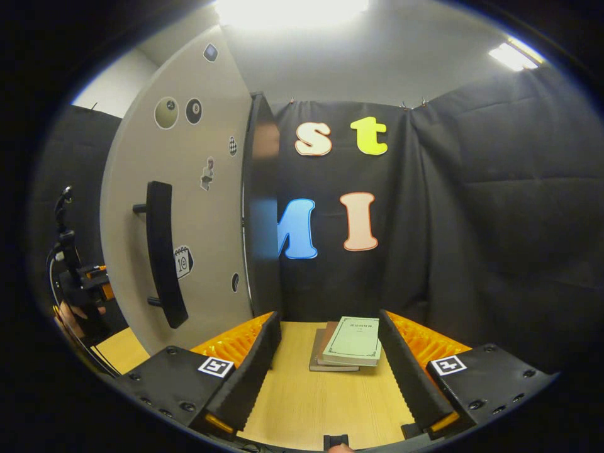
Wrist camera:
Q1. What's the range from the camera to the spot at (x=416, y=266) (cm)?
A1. 77.9

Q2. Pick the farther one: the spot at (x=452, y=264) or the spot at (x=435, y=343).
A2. spot at (x=452, y=264)

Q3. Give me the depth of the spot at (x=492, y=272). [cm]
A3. 43.2

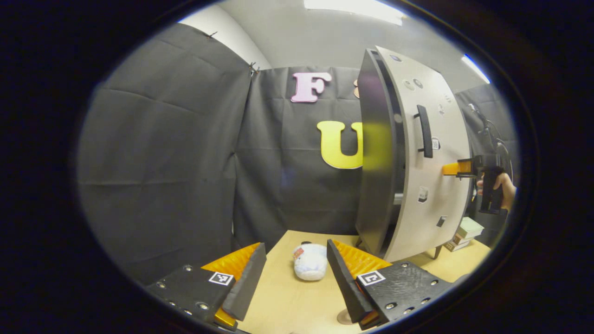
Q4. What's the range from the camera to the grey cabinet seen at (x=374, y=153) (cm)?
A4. 50.4

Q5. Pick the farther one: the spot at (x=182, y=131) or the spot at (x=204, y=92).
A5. spot at (x=204, y=92)

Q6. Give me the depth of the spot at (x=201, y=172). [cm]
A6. 67.3

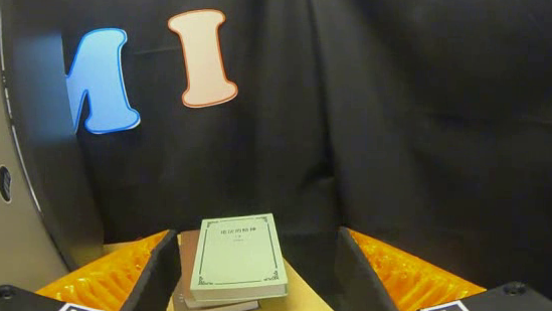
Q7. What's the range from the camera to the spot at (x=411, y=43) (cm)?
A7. 63.1

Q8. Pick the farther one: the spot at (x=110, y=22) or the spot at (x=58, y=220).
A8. spot at (x=110, y=22)

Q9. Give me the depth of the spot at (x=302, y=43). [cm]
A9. 84.4

